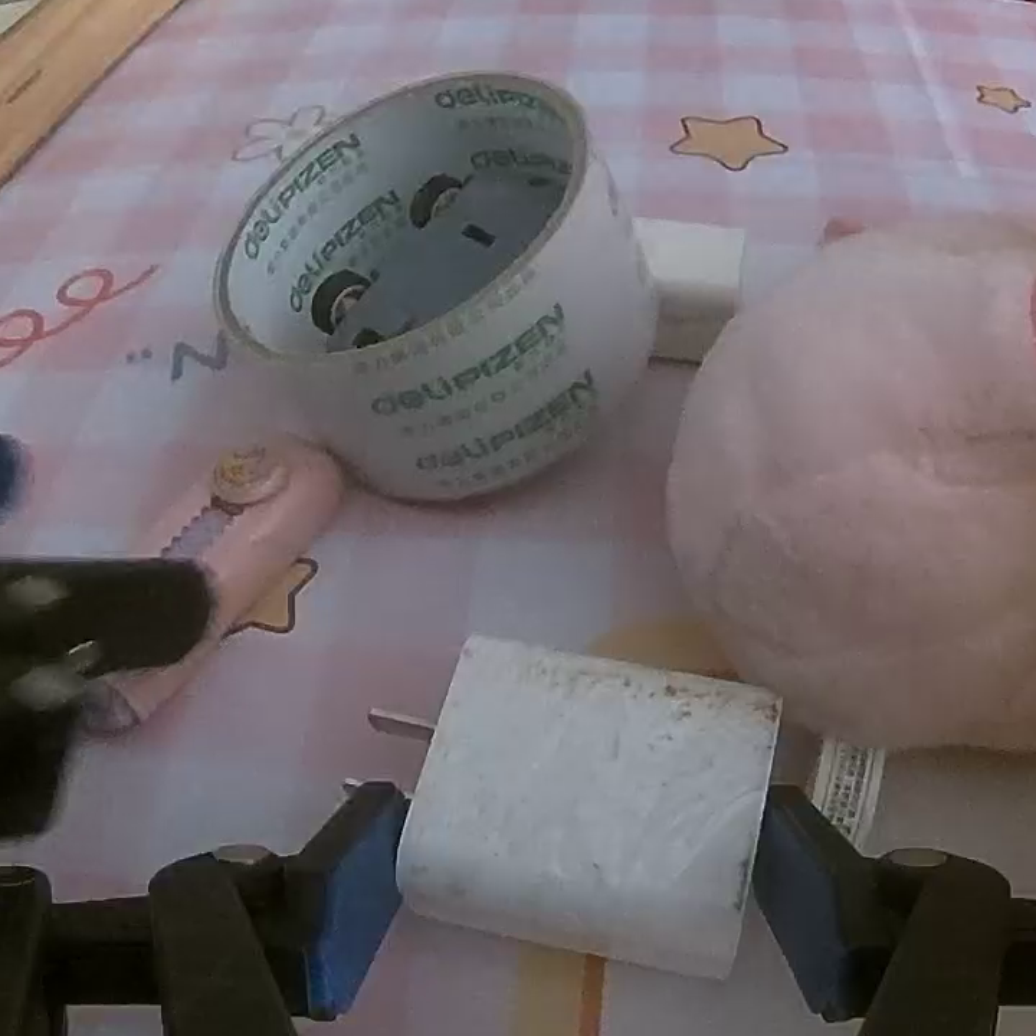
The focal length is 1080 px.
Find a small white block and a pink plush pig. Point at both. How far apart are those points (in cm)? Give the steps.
Small white block: at (689, 275), depth: about 23.3 cm
Pink plush pig: at (884, 491), depth: about 13.8 cm
Difference across the image: about 5.6 cm
Depth difference = 23.3 - 13.8 = 9.5 cm
Total distance = sqrt(difference across the image^2 + depth difference^2) = sqrt(5.6^2 + 9.5^2) = 11.0 cm
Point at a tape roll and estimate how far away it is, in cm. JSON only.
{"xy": [452, 318], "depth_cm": 17.8}
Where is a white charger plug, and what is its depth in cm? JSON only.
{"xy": [596, 807], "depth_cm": 14.1}
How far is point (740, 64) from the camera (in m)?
0.349
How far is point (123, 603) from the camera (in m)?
0.162
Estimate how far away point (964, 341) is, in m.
0.133
